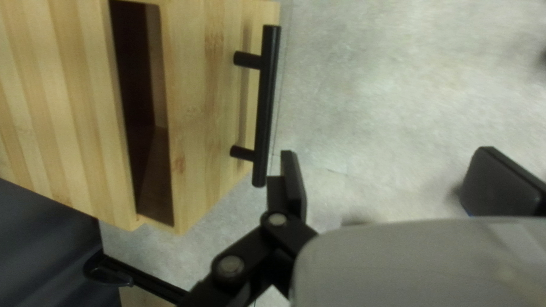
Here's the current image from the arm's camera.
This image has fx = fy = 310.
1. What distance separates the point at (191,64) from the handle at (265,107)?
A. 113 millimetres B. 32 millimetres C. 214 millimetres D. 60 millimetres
D. 60 millimetres
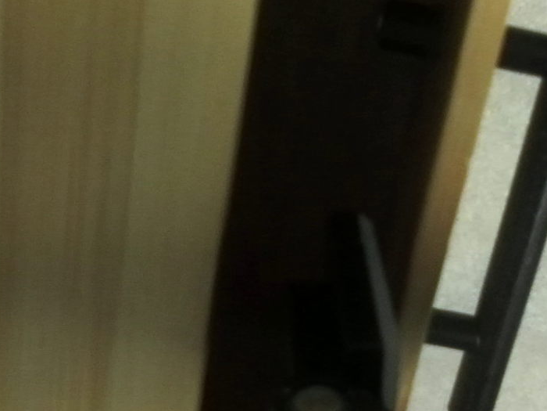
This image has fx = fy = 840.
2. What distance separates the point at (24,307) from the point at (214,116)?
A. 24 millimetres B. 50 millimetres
B. 50 millimetres
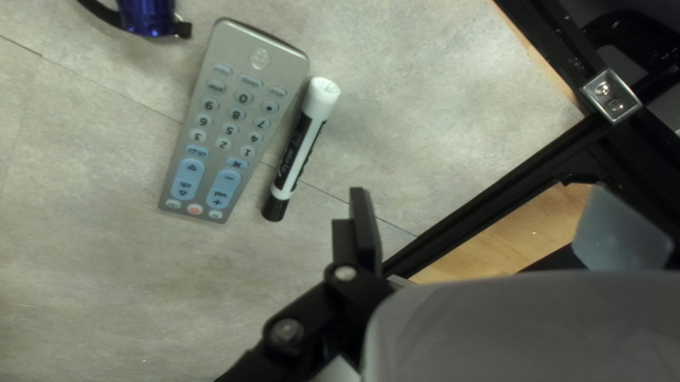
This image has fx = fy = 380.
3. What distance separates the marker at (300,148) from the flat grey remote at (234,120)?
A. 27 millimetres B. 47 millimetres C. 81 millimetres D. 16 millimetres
B. 47 millimetres
